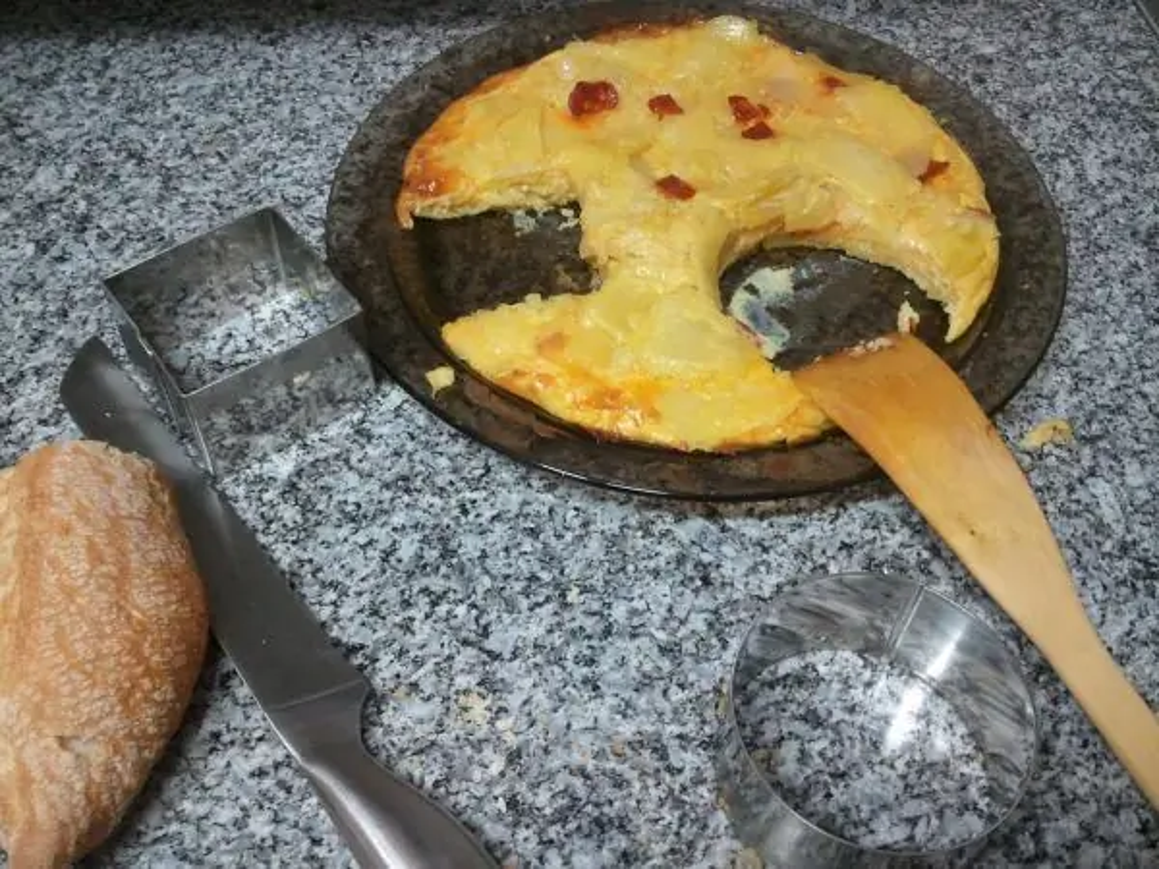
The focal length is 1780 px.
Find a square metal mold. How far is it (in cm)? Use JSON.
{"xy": [244, 336], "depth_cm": 61.8}
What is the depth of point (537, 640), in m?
0.555
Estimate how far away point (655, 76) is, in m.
0.687
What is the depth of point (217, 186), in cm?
67.9
